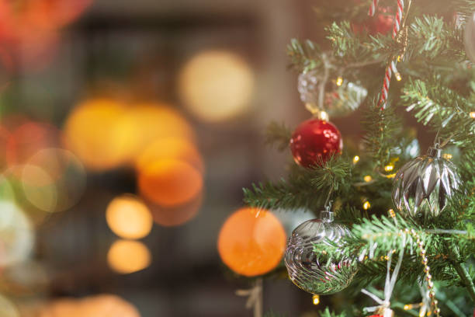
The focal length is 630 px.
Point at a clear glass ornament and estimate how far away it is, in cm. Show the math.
Location: (315, 263)
Opposite edges: (312, 219), (323, 294)
Span in the image = sqrt((323 - 312)^2 + (294 - 219)^2) = 76 px
Actual span ≈ 6.7 cm
Depth = focal length * actual span / span in the image = 630 * 6.7 / 76 = 55.5 cm
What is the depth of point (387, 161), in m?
0.597
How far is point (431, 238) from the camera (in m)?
0.531
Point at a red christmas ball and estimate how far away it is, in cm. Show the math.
Location: (315, 142)
Opposite edges: (292, 153), (339, 131)
Span in the image = sqrt((339 - 292)^2 + (153 - 131)^2) = 52 px
Actual span ≈ 5.2 cm
Depth = focal length * actual span / span in the image = 630 * 5.2 / 52 = 63.0 cm
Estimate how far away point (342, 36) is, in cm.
58.2
